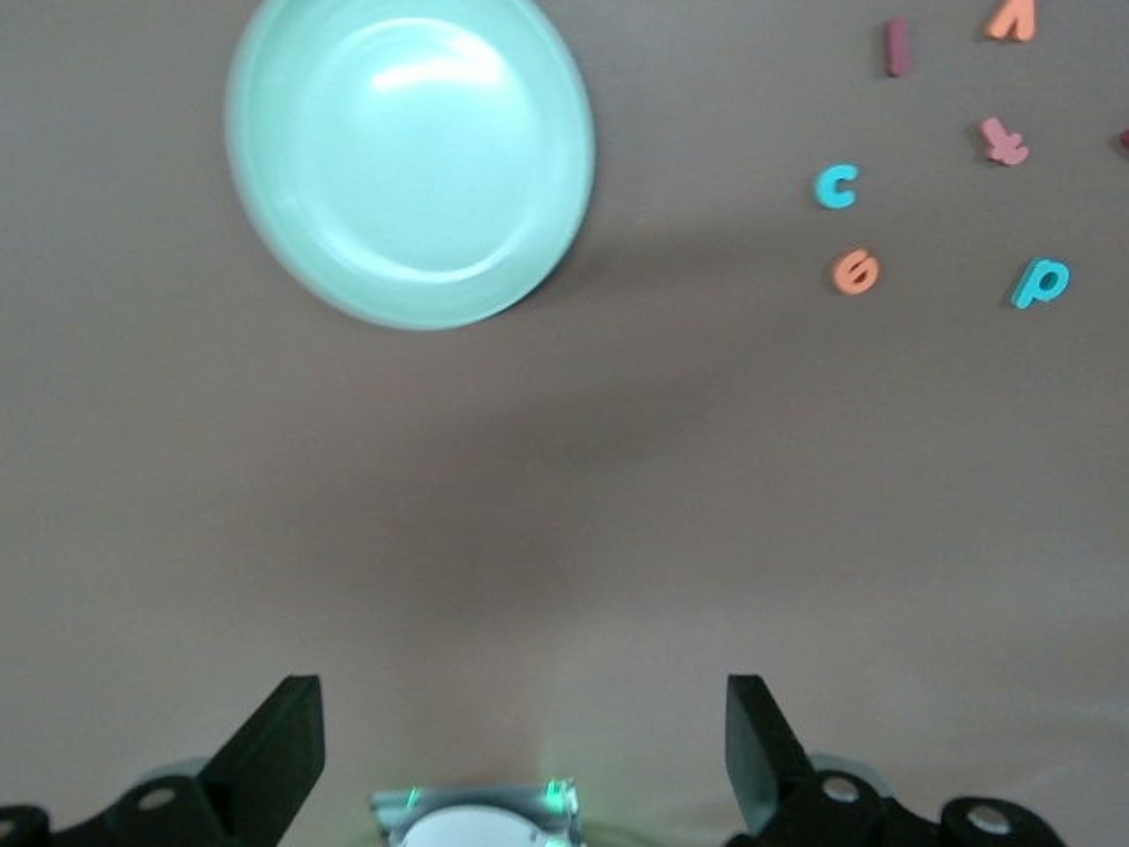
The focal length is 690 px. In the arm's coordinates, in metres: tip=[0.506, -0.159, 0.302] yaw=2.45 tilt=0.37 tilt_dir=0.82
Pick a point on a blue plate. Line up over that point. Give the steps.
Blue plate: pixel (413, 142)
Where the gripper would land: (562, 314)
Error right in the image ≈ -0.083 m
Error up in the image ≈ 0.105 m
Image right, in the arm's axes = (cos(yaw), sin(yaw)) = (cos(2.45), sin(2.45)) = (-0.770, 0.638)
Image up, in the arm's axes = (-sin(yaw), cos(yaw)) = (-0.638, -0.770)
Move = error right × image right + error up × image up = -0.083 × (-0.770, 0.638) + 0.105 × (-0.638, -0.770) = (-0.003, -0.134) m
Target = tip + move = (0.506, -0.159) + (-0.003, -0.134) = (0.503, -0.293) m
Length of the move = √((-0.003)² + (-0.134)²) = 0.134 m
Already lined up (within 0.02 m)? 0.134 ≥ 0.02, so no
